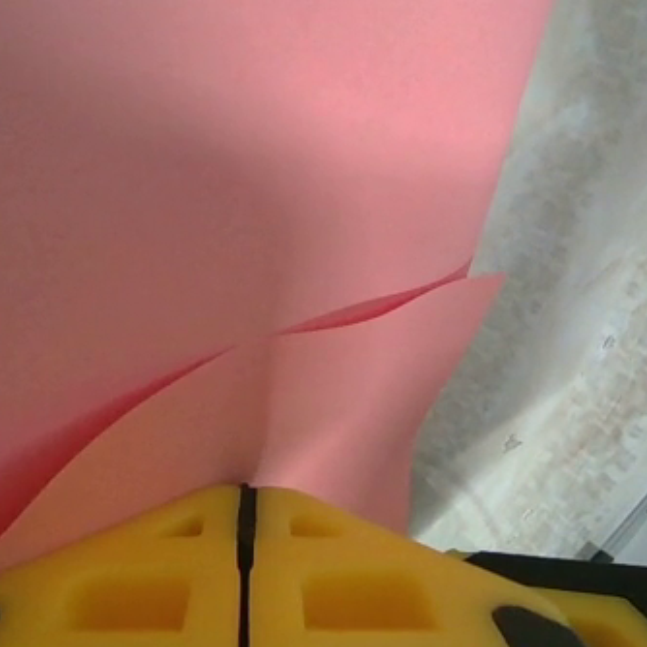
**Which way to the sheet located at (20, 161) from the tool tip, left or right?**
left

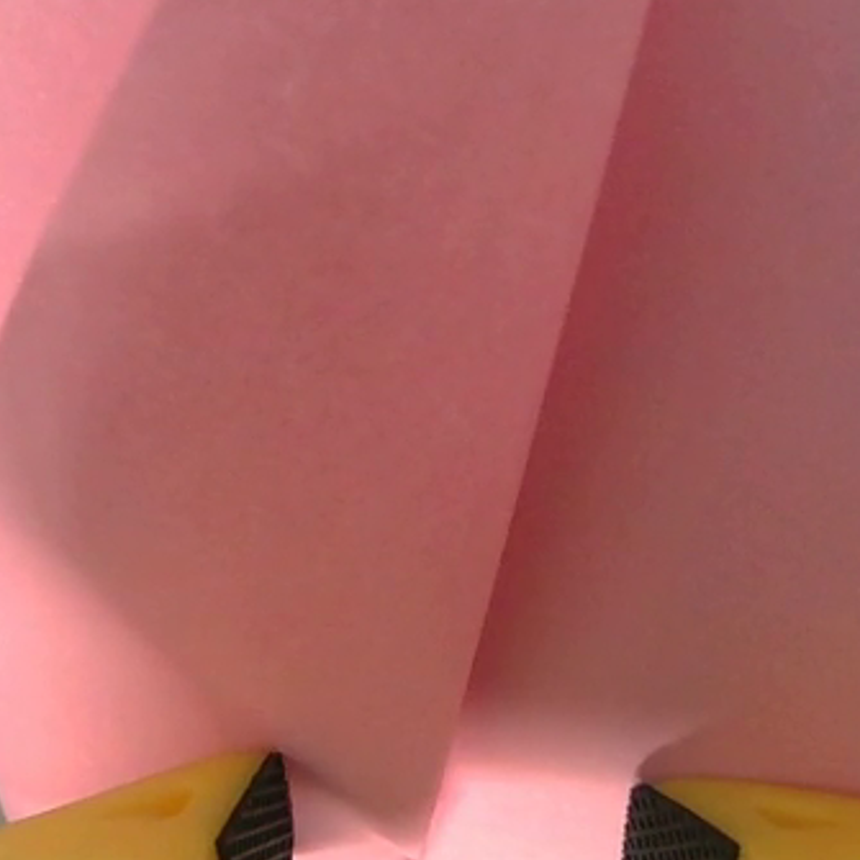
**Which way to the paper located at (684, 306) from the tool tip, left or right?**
right

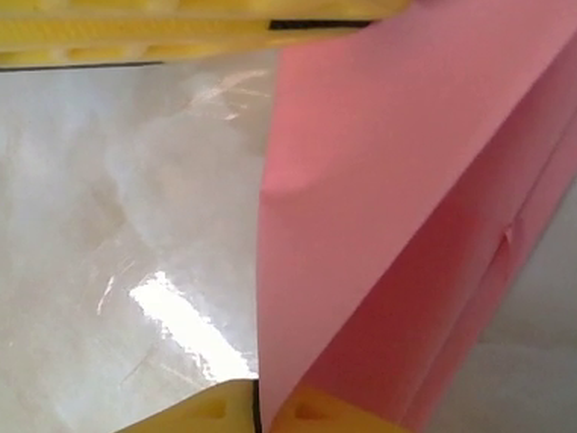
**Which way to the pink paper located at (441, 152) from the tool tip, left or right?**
right

